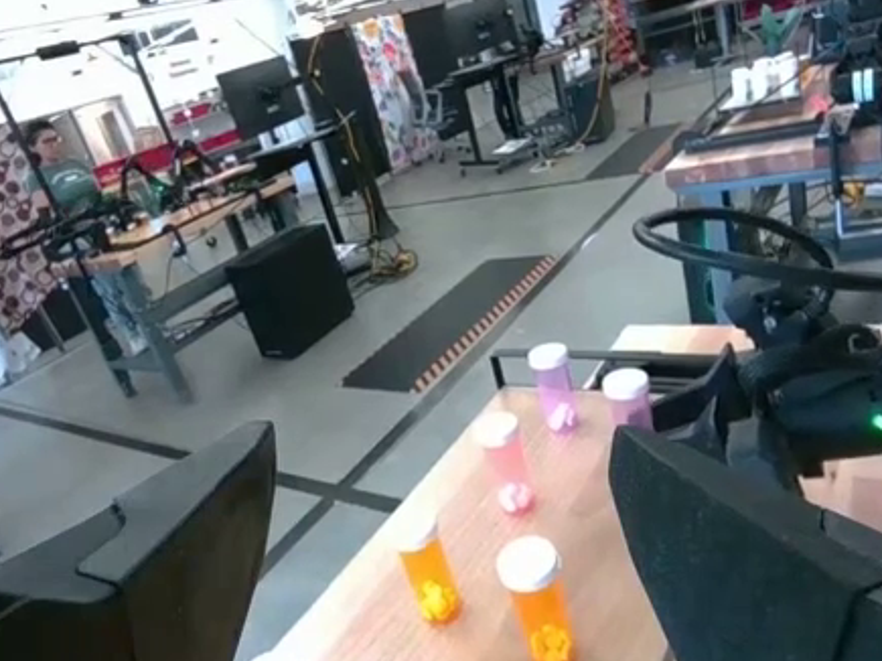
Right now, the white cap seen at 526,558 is 201 mm from the gripper tips.
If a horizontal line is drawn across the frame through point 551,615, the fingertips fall above it.
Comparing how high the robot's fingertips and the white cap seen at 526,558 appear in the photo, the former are higher.
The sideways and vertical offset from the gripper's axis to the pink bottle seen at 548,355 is 94 mm right and 111 mm down.
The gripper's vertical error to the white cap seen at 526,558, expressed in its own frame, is 134 mm down.
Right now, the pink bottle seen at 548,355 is 363 mm from the gripper tips.
